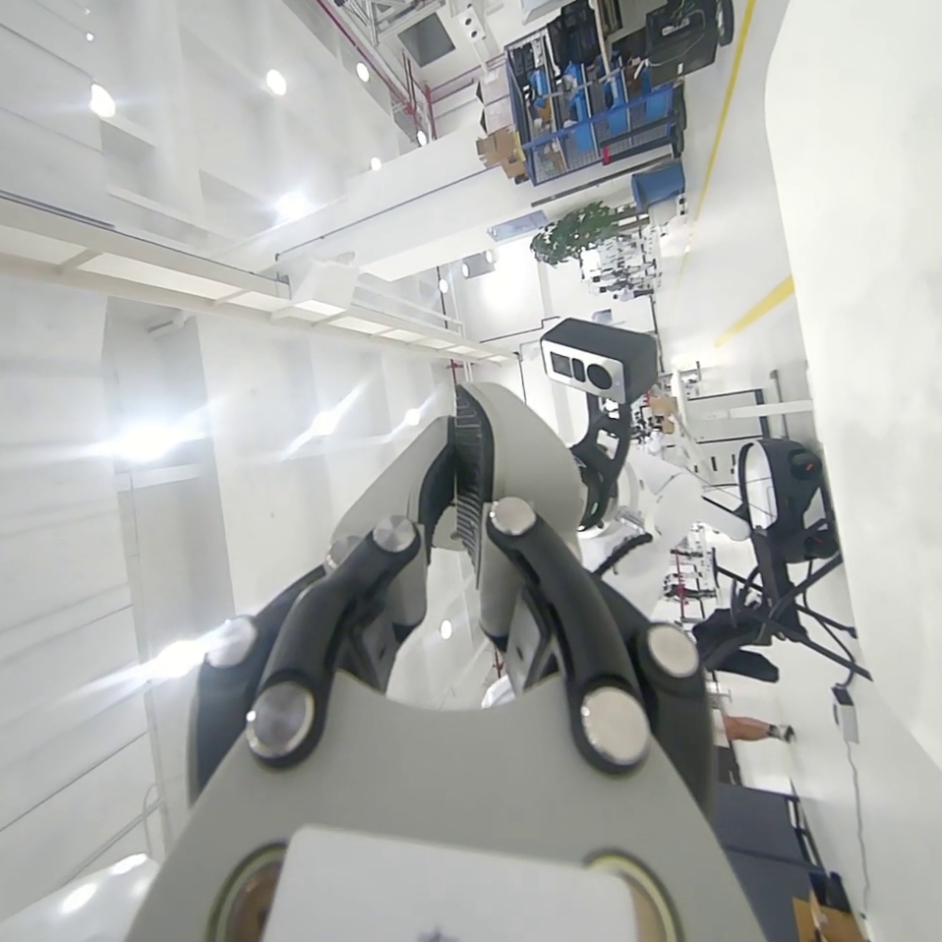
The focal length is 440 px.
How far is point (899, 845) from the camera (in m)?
2.18
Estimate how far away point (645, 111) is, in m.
4.43
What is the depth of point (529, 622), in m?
0.08
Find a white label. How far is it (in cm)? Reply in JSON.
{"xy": [355, 897], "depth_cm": 4.6}
